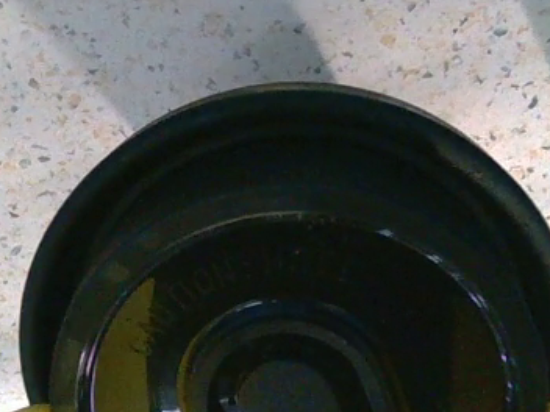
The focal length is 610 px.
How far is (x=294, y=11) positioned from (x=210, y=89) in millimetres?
36

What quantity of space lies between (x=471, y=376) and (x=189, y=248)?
0.043 meters

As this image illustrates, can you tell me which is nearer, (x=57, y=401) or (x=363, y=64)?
(x=57, y=401)

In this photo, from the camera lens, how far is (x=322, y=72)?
0.198 metres

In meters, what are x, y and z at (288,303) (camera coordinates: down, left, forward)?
(0.013, -0.002, 0.082)

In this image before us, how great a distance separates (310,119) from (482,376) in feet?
0.144

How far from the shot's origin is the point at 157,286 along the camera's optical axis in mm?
83

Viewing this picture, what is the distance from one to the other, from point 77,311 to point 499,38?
0.539 feet

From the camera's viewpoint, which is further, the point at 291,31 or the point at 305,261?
the point at 291,31

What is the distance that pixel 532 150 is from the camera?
0.203 metres

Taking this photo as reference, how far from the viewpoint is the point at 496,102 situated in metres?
0.199

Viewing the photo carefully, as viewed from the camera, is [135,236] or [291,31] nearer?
[135,236]

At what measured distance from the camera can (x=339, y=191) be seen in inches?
3.02

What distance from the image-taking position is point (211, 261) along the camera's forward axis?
0.081 m

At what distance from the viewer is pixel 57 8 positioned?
193 millimetres

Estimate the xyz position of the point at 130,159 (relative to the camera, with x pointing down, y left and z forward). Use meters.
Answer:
(-0.007, 0.021, 0.090)

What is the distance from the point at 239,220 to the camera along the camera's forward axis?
0.077 meters
